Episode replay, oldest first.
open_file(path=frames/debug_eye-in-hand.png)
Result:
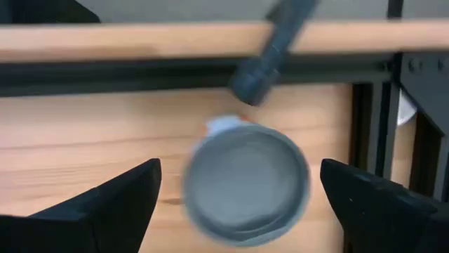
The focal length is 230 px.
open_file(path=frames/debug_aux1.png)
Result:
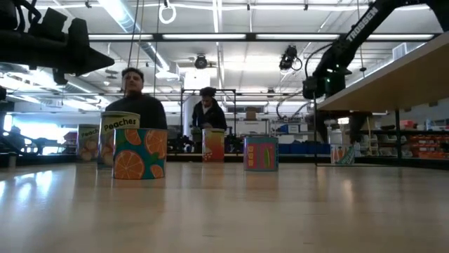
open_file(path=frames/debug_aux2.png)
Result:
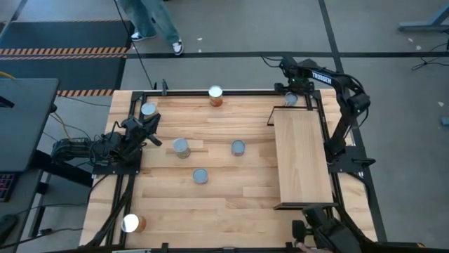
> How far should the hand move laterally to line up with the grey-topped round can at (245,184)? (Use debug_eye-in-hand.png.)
Right: 2 mm.
